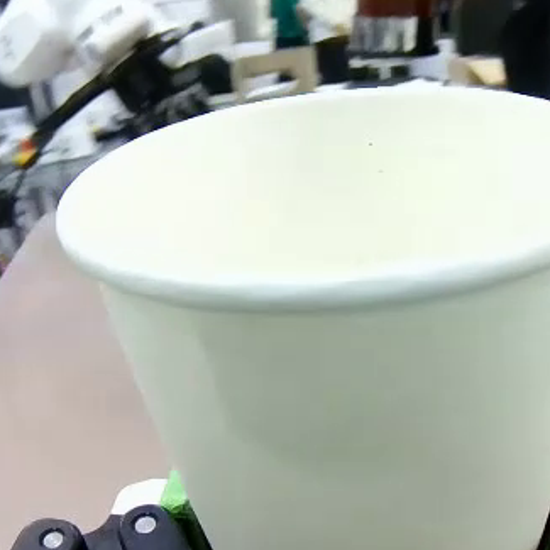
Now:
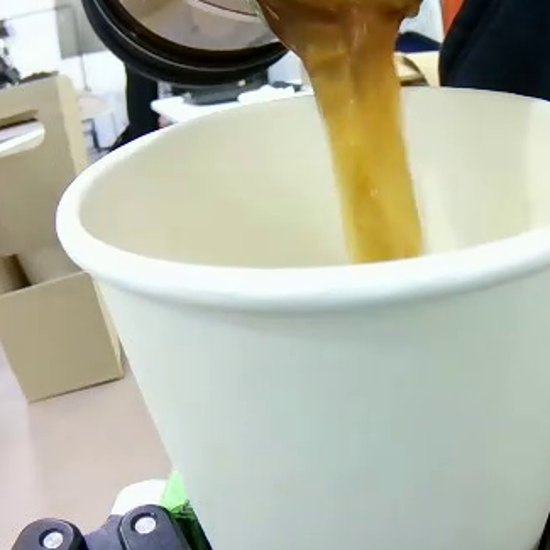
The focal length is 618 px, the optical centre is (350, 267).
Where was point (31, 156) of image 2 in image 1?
hidden
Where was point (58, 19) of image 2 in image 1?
[211, 7]
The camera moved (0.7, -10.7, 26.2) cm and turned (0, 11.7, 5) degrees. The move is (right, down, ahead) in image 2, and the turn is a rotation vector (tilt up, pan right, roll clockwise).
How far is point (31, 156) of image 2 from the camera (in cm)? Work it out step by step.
In image 1: hidden, so can't triangulate
Depth ≈ 44.2 cm
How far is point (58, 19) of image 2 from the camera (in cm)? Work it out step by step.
In image 1: (211, 7)
Lens distortion: too large to triangulate
Depth ≈ 499.7 cm
